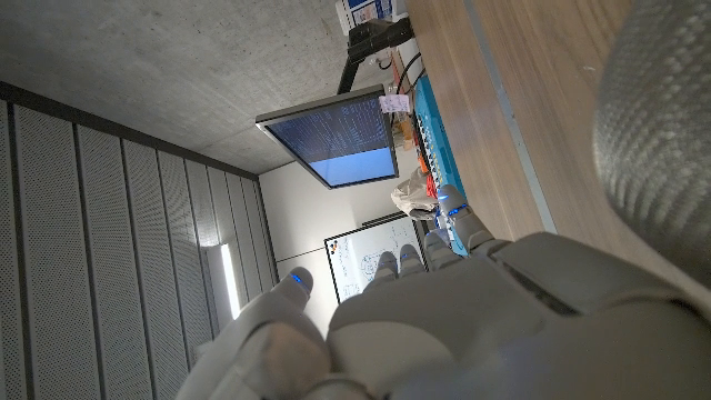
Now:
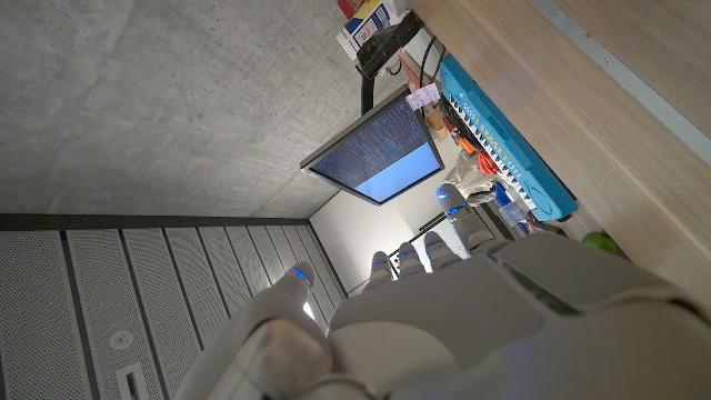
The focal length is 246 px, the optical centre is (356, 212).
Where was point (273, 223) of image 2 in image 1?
[217, 167]
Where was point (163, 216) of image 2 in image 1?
[79, 109]
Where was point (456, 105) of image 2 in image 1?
[421, 124]
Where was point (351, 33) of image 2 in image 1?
[351, 8]
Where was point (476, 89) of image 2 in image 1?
[438, 118]
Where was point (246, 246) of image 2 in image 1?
[177, 180]
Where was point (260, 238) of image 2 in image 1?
[197, 177]
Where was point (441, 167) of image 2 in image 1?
[396, 174]
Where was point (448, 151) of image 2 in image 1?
[407, 163]
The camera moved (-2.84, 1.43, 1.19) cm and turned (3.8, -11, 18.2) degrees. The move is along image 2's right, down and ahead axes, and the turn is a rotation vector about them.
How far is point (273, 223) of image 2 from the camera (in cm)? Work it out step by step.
In image 1: (217, 167)
Lens distortion: small
Without the rotation = (217, 167) rotated by (-3.8, 11, -18.2) degrees = (270, 221)
Shift in x = 270 - 273 = -3 px, too small to triangulate
Depth: about 219.1 cm
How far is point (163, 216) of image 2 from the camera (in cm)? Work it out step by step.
In image 1: (79, 109)
Lens distortion: small, but non-square pixels can throw off triangulation
Depth: about 146.4 cm
